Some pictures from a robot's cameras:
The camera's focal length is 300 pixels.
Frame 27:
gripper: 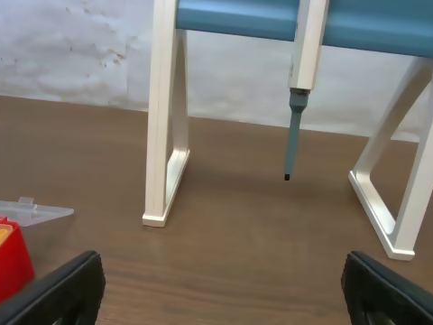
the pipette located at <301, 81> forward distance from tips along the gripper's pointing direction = 0.192m.
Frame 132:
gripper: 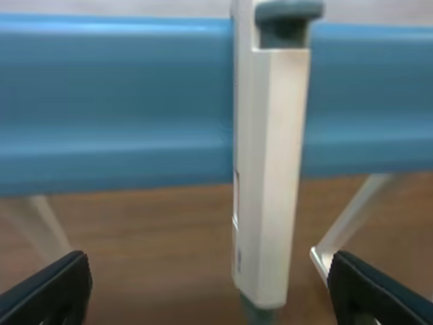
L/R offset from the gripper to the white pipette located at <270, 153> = 0.022m right.
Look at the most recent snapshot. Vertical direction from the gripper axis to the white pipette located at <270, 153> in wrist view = Up.
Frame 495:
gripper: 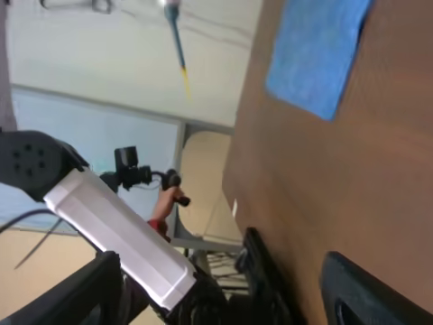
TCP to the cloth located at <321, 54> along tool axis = 0.402m.
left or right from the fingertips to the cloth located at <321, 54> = Right.
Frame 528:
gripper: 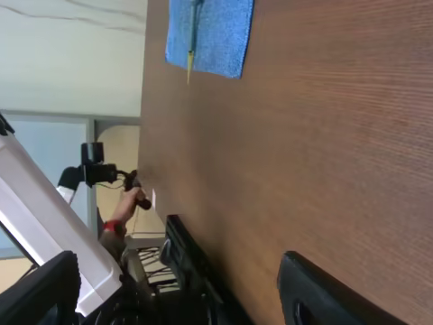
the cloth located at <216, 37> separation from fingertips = 0.365m.
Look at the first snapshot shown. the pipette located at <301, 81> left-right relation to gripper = Right.
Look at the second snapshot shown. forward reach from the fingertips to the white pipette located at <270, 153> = 0.030m.
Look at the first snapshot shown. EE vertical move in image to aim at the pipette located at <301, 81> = Up.
